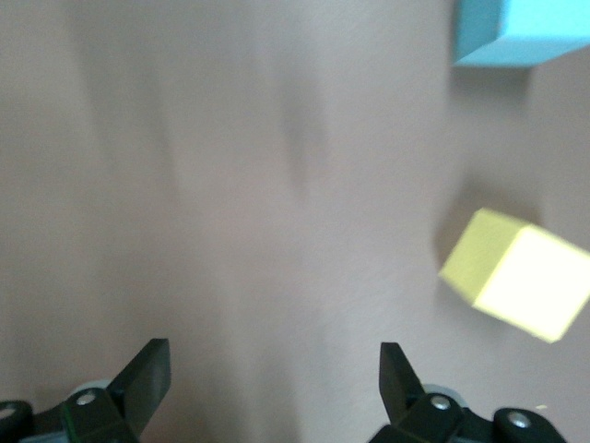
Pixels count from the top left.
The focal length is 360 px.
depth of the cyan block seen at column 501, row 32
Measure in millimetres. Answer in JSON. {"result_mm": 197}
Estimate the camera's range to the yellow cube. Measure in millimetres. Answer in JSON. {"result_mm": 225}
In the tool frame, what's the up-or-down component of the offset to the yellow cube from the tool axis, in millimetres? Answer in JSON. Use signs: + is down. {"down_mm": -27}
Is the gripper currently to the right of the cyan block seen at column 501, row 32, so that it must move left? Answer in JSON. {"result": false}
